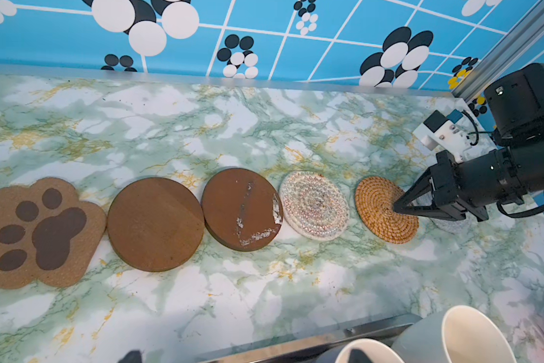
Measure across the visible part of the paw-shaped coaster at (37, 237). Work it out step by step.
Physical size ≈ 10.1 cm
Edge pixels: (34, 183), (36, 279)
Size in pixels = √((36 - 34)² + (279 - 183)²) = 96 px
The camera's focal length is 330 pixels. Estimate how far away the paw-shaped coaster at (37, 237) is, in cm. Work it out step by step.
Depth = focal length × physical size / size in pixels = 330 × 10.1 / 96 = 34.7 cm
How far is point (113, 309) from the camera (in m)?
0.330
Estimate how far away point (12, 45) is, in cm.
45.4
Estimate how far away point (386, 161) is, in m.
0.562
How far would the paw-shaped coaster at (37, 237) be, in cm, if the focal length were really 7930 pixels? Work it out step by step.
Depth = focal length × physical size / size in pixels = 7930 × 10.1 / 96 = 834.3 cm
